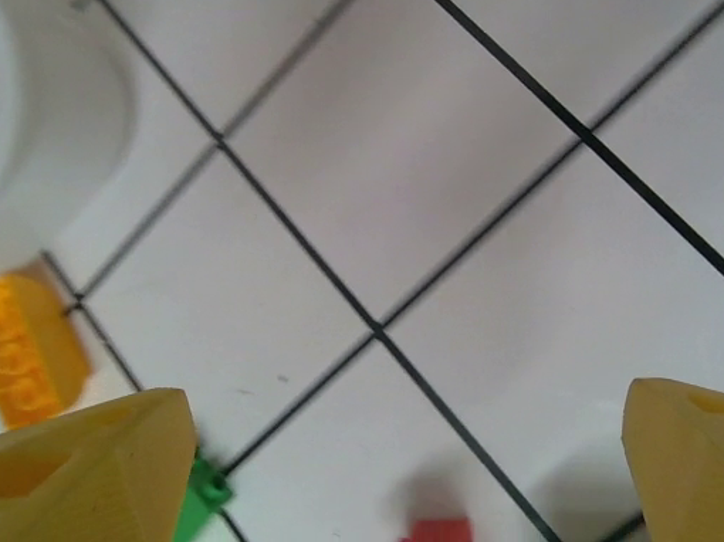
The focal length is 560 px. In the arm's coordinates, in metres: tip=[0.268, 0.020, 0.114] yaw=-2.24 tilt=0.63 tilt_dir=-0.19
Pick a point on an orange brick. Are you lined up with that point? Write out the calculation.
Orange brick: pixel (23, 346)
Going straight down, the gripper lands at: (502, 332)
Gap right in the image ≈ -0.192 m
Gap up in the image ≈ -0.007 m
Image right, in the arm's axes = (cos(yaw), sin(yaw)) = (cos(-2.24), sin(-2.24)) = (-0.620, -0.784)
Image up, in the arm's axes = (-sin(yaw), cos(yaw)) = (0.784, -0.620)
Move = gap right · image right + gap up · image up = -0.192 · (-0.620, -0.784) + (-0.007) · (0.784, -0.620) = (0.114, 0.155) m
Target = tip + move = (0.268, 0.020) + (0.114, 0.155) = (0.382, 0.175) m
Distance to move = √(0.114² + 0.155²) = 0.192 m
Lined up (within 0.02 m)? 0.192 ≥ 0.02, so no
